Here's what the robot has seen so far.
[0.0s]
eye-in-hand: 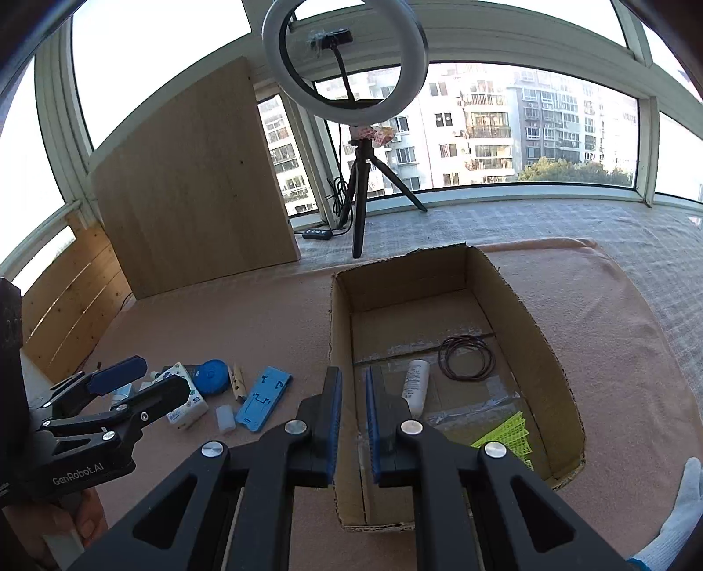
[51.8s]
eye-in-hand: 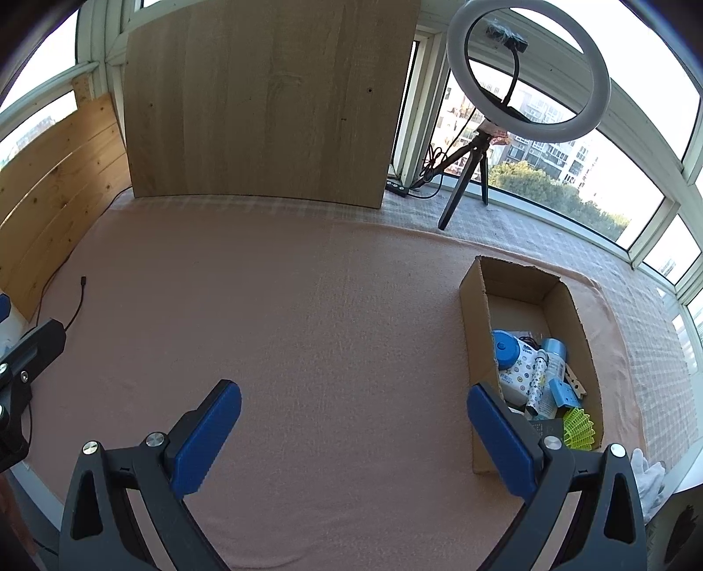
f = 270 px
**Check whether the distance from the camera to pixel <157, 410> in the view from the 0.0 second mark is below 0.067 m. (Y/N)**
N

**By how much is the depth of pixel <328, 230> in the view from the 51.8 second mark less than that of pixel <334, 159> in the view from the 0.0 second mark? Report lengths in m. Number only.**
0.08

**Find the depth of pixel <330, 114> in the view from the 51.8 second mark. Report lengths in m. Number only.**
0.35

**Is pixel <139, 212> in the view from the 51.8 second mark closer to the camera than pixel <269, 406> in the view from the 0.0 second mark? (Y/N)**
N

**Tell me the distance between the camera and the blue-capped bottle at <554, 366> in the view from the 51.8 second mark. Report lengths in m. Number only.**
0.27

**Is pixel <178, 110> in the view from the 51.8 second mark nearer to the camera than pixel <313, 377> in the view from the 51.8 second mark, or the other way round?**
pixel <313, 377> in the view from the 51.8 second mark

